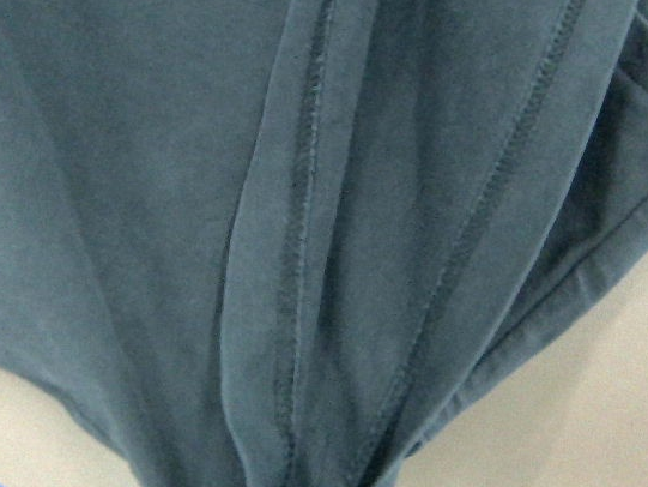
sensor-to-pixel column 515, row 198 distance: 167 mm.
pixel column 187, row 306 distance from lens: 174 mm.
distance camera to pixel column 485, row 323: 165 mm.
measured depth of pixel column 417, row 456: 184 mm.
